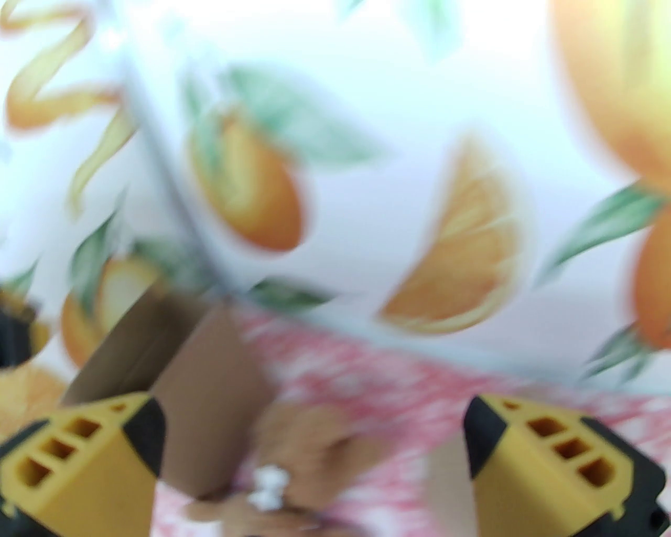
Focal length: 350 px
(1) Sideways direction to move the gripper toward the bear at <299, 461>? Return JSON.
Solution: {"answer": "left"}
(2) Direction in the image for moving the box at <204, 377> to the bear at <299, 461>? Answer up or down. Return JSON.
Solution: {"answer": "down"}
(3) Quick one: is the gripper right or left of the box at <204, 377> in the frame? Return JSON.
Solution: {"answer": "right"}
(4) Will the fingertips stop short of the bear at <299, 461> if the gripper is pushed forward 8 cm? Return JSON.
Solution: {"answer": true}
